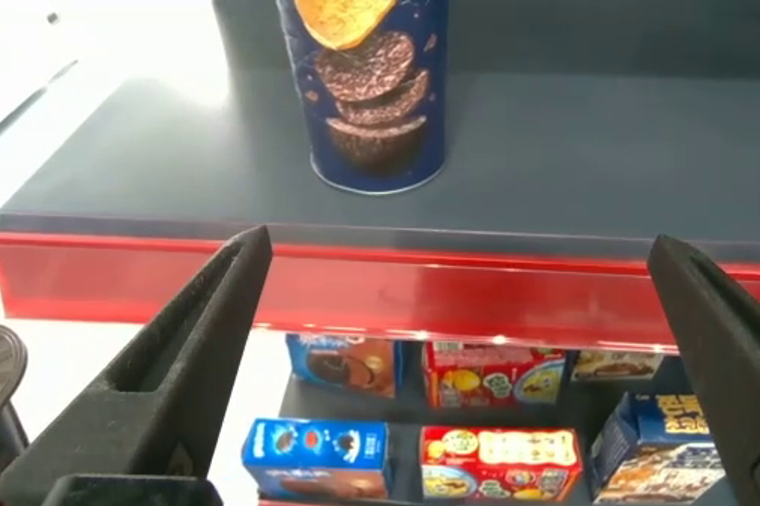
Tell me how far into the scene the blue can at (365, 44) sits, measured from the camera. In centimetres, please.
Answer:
17.5 centimetres
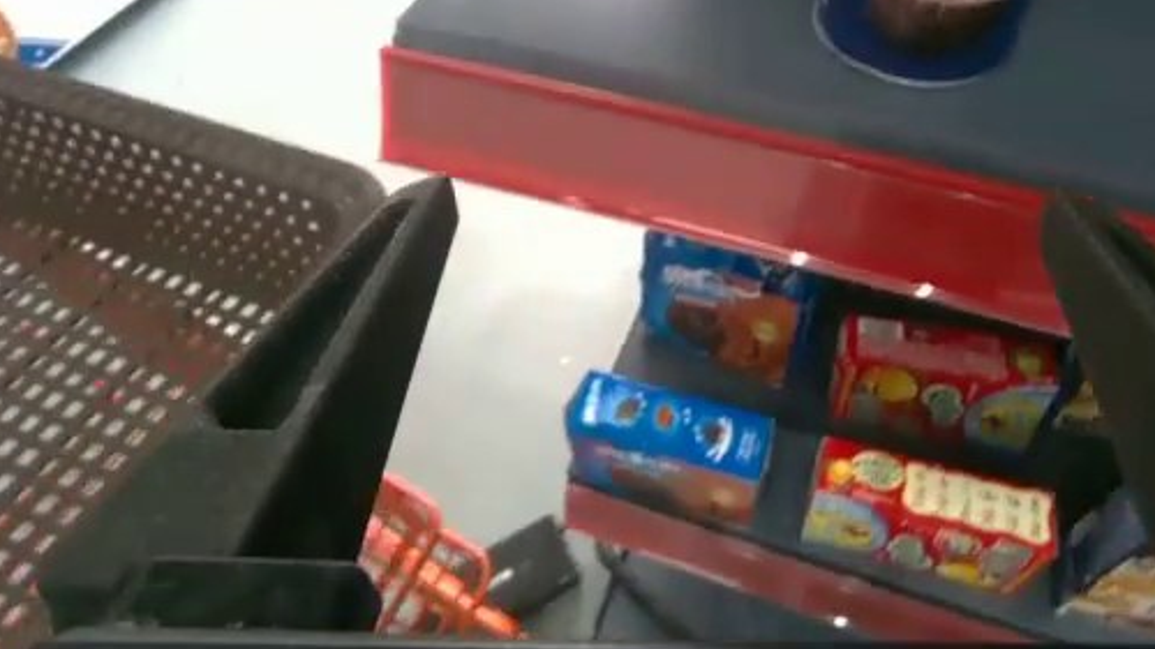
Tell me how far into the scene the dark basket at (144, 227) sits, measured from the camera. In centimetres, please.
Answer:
33.7 centimetres
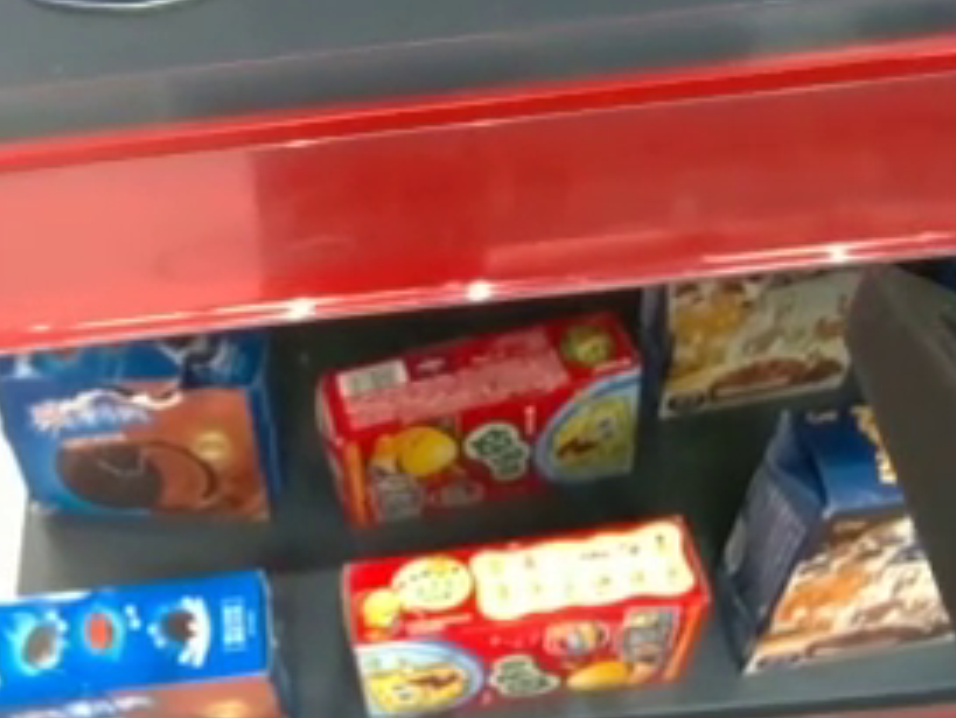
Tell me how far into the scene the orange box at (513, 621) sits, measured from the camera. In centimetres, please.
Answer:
48.2 centimetres
